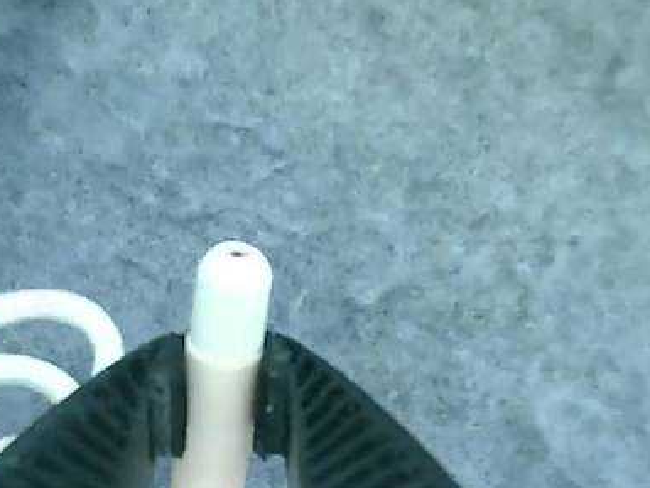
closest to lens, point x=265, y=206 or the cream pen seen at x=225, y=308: The cream pen seen at x=225, y=308
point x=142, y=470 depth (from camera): 10.0 centimetres
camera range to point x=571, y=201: 17.8 centimetres
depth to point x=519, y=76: 17.7 centimetres
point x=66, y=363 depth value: 18.1 centimetres
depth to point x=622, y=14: 17.6 centimetres
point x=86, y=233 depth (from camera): 17.9 centimetres
